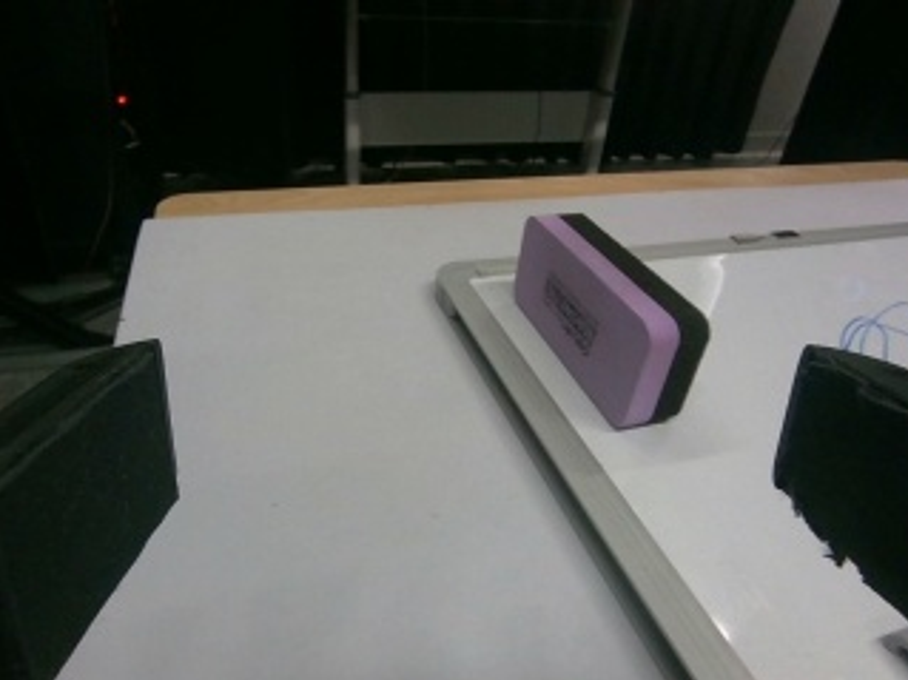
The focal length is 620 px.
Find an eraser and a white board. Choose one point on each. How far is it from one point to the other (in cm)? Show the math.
Eraser: pixel (621, 328), depth ≈ 23.8 cm
White board: pixel (903, 297), depth ≈ 35.8 cm
Difference in the image plane ≈ 20.8 cm
Depth difference = 35.8 − 23.8 = 12.0 cm
Straight-line distance = √(difference in the image plane² + depth difference²) = √(20.8² + 12.0²) = 24.0 cm
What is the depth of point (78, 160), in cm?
124.5
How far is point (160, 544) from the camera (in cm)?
20.6
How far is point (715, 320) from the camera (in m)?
0.324
